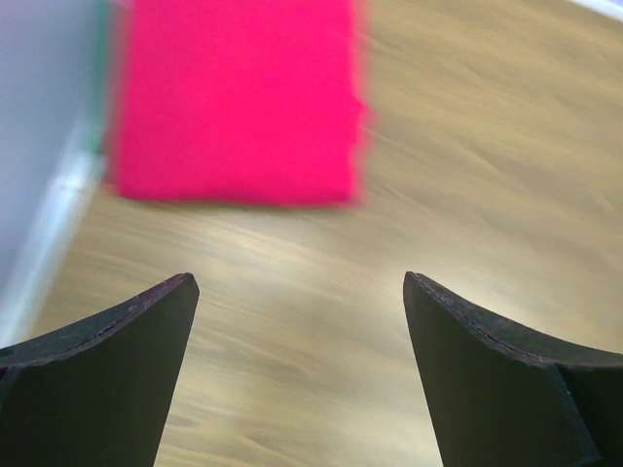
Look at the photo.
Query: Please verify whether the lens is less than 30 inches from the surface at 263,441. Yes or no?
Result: Yes
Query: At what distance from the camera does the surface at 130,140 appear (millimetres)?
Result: 361 millimetres
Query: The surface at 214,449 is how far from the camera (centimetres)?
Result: 35.9 centimetres
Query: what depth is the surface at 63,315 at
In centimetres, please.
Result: 36.1 centimetres
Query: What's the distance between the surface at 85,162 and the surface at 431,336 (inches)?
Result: 15.4 inches
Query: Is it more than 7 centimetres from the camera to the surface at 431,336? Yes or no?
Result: Yes
